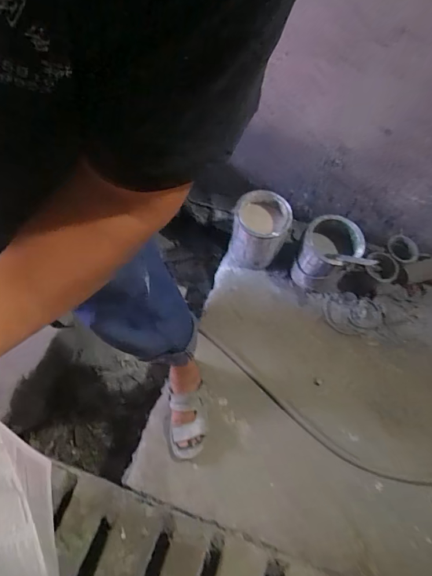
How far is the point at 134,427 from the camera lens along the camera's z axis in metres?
1.338

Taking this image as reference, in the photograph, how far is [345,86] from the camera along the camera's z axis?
91.1cm

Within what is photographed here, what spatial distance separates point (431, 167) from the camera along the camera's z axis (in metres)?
1.038

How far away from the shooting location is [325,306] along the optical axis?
1290 millimetres

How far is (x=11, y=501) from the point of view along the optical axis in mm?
487

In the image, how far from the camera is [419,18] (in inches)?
28.41

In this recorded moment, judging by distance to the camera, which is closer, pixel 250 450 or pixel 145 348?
pixel 145 348

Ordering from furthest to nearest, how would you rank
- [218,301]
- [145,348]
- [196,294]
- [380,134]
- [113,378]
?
[196,294] > [113,378] > [218,301] > [380,134] > [145,348]

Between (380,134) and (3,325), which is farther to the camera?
(380,134)

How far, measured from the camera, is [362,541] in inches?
40.13

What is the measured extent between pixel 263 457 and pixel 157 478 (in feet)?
0.988

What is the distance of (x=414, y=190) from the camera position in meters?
1.113

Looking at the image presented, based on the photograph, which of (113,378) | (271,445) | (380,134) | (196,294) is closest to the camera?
(380,134)

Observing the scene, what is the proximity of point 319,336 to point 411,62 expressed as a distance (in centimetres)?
81.0

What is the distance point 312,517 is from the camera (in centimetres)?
103.4

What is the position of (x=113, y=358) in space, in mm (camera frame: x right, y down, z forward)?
(-388, 268, 1436)

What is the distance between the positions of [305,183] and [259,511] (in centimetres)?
99.7

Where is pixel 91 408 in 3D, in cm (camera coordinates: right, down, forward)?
(-44.4, 43.0, 135.4)

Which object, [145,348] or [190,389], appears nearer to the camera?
[145,348]

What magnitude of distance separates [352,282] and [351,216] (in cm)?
22.7

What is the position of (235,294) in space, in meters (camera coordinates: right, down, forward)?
(0.067, 0.022, 1.271)

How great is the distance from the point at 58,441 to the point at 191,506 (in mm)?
539

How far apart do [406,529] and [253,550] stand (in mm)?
438
